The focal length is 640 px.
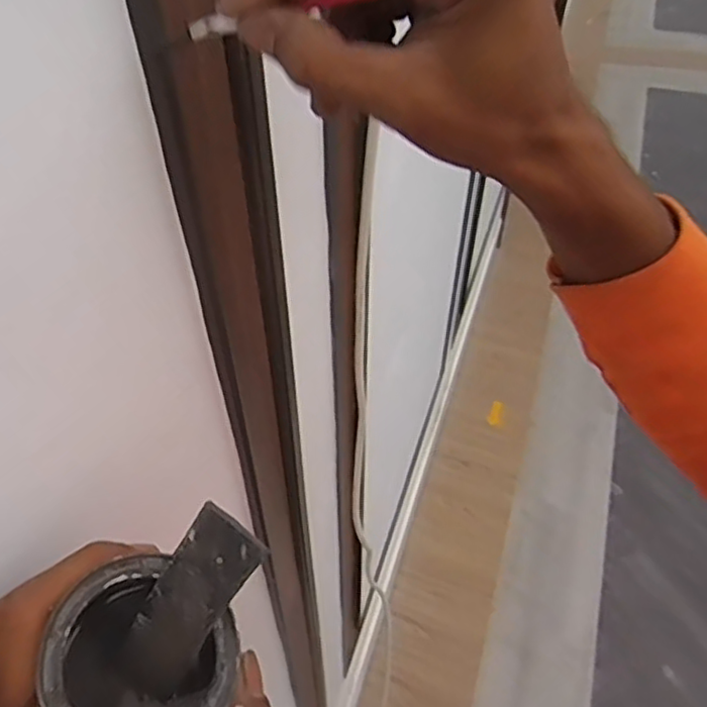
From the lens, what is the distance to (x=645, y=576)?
2366 millimetres

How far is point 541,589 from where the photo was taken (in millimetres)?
2258

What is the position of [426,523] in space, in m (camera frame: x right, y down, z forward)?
(0.257, 0.614, 2.390)

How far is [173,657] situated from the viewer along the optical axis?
232mm

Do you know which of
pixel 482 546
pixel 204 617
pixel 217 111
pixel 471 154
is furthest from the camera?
pixel 482 546

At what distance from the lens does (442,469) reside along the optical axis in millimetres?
2533

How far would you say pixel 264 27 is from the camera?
22.1cm

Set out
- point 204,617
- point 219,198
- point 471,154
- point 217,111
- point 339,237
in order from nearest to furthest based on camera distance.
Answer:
1. point 204,617
2. point 471,154
3. point 217,111
4. point 219,198
5. point 339,237

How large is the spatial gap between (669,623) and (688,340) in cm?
236.5

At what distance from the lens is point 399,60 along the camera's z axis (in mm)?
220

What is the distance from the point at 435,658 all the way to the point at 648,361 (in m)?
2.082

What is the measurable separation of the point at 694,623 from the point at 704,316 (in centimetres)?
240.9

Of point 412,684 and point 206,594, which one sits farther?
point 412,684

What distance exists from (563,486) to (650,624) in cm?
50.6

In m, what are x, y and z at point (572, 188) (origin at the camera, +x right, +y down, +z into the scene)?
(0.087, -0.067, 0.267)

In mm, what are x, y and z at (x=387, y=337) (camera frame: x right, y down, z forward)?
(95, -48, 1925)

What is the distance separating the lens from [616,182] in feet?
0.894

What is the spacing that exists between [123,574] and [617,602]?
2.424 m

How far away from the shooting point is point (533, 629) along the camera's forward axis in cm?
218.4

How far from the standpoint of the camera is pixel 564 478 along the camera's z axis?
2493 mm

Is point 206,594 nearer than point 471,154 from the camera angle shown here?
Yes

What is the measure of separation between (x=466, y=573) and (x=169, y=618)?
226.9 cm

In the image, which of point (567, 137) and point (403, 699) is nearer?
point (567, 137)
